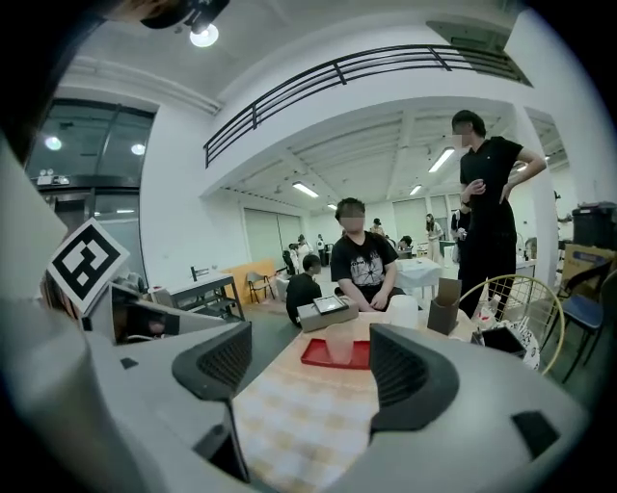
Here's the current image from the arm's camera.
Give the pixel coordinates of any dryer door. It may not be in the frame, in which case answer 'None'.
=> None
